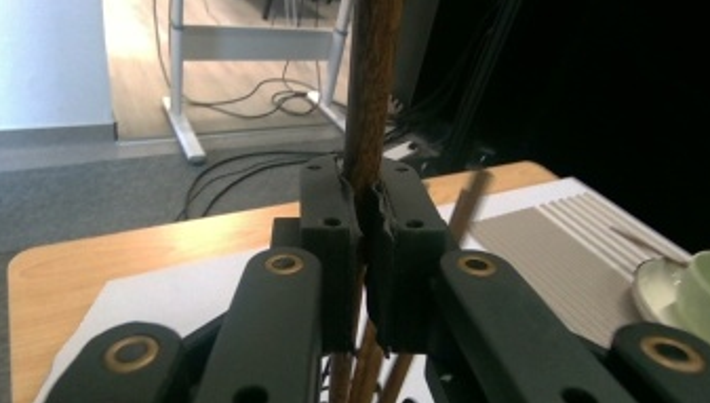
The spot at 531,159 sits 175.6 cm from the camera.
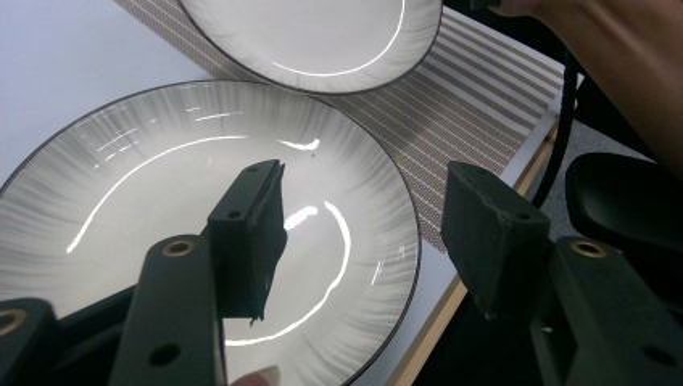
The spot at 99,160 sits 17.9 cm from the camera.
